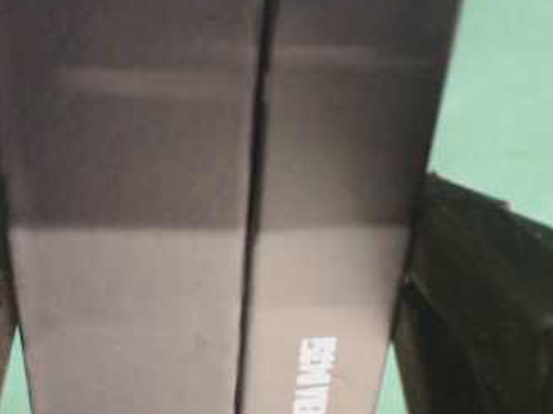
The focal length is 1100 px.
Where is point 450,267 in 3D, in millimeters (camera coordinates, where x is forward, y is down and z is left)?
(131, 7, -20)

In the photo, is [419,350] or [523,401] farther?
[419,350]

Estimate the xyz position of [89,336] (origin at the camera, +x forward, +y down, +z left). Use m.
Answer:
(0.145, 0.017, 0.025)

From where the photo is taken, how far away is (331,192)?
0.438ft

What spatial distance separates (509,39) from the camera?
1.123ft

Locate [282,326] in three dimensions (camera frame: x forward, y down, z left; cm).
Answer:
(14.7, 1.6, -0.1)

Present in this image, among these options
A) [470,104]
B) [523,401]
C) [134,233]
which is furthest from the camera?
[470,104]

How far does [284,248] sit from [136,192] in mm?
21

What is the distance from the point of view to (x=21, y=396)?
1.267 feet

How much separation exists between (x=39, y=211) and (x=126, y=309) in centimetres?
1.9

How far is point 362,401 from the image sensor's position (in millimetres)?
155

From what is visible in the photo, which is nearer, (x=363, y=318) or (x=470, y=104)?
(x=363, y=318)

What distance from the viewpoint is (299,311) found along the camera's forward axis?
0.146 m

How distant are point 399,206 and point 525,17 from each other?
219 millimetres

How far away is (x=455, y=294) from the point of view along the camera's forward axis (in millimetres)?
128

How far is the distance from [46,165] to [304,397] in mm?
52

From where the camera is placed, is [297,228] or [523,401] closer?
[523,401]

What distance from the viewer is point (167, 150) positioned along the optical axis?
124 millimetres

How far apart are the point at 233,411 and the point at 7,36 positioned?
0.226 ft

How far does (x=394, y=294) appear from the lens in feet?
0.475

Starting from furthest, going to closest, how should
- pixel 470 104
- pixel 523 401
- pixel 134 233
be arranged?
pixel 470 104
pixel 134 233
pixel 523 401

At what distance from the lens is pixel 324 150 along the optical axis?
0.128 meters
